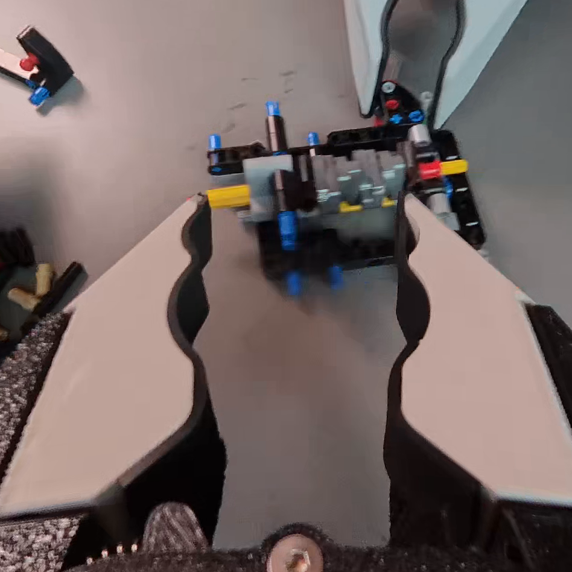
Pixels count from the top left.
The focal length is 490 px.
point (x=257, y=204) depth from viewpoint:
7 in
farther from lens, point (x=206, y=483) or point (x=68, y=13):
Point (x=68, y=13)
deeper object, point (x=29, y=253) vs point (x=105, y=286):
Point (x=29, y=253)
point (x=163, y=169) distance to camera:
8 in
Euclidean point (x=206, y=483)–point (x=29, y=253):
4 in
